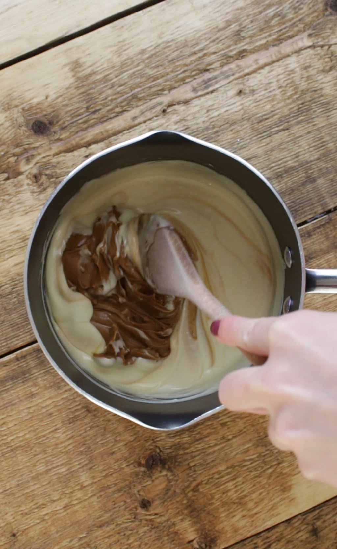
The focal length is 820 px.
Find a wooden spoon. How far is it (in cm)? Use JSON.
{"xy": [175, 269], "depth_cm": 55.4}
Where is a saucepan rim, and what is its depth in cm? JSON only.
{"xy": [48, 240], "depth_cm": 52.8}
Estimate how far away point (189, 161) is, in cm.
54.6
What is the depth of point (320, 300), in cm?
57.4
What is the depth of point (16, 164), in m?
0.56
